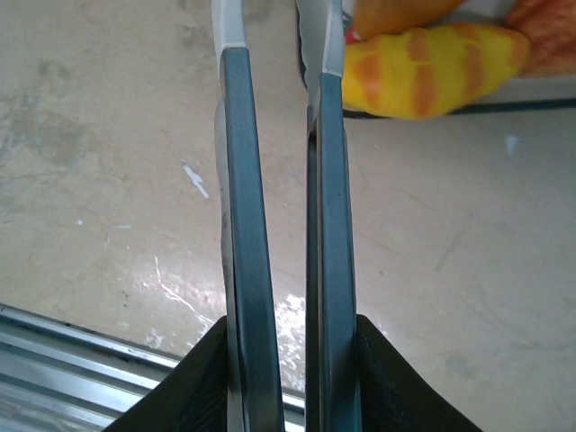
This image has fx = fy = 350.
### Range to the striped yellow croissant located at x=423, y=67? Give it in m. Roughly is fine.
About 0.21 metres

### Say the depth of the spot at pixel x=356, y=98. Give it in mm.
About 233 millimetres

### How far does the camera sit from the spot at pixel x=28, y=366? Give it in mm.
About 320 millimetres

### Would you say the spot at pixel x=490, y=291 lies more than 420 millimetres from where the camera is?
No

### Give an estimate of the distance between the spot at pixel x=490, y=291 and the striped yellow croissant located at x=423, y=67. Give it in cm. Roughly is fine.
About 17 centimetres

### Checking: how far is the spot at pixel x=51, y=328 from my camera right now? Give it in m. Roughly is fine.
About 0.31 metres

